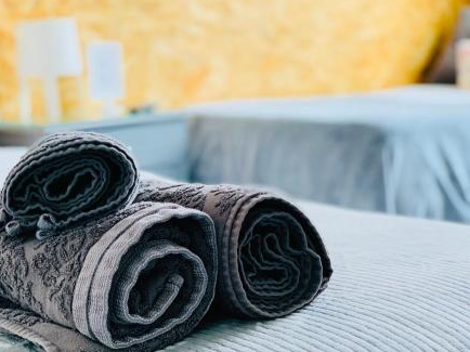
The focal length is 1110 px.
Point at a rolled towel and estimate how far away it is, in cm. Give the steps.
Pixel: (253, 246)
Endpoints: (145, 179), (314, 296)
Apparent size = √((314 - 145)² + (296 - 179)²) = 206 px
Real size ≈ 26.3 cm
Depth = focal length × real size / apparent size = 1110 × 26.3 / 206 = 141.7 cm
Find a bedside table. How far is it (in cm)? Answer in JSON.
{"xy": [131, 131], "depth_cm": 252.6}
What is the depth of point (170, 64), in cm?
294.5
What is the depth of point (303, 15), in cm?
329.4
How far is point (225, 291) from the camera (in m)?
1.393
